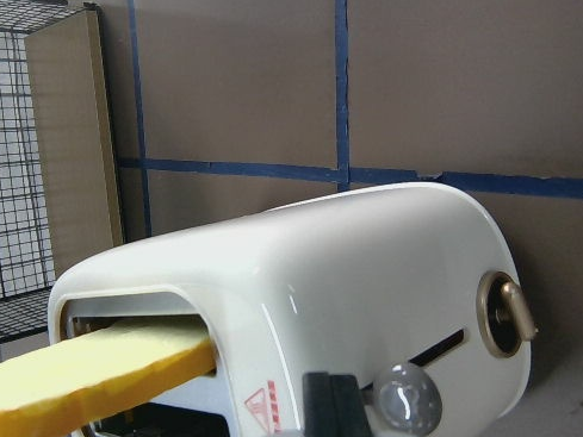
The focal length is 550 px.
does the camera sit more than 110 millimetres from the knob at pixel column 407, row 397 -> yep
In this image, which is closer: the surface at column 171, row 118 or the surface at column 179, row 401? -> the surface at column 179, row 401
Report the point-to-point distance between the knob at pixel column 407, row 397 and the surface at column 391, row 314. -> around 39 millimetres
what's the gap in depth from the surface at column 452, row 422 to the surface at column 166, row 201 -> around 287 millimetres
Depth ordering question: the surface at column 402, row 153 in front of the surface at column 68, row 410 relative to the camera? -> nope
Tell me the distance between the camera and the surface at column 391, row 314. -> around 210 millimetres
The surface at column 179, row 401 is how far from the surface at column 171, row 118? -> around 301 millimetres
